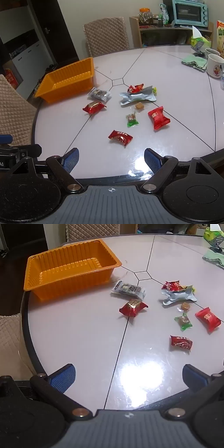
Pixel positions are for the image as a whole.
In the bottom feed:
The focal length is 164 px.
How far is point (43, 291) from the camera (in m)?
0.395
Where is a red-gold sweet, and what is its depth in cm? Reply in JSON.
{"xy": [133, 308], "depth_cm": 37.4}
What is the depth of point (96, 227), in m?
1.159
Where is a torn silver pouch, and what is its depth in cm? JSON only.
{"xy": [178, 295], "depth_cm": 43.0}
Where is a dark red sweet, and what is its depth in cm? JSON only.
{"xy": [181, 342], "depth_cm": 34.3}
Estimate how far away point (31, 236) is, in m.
2.320
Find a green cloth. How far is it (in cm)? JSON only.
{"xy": [217, 258], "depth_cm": 59.8}
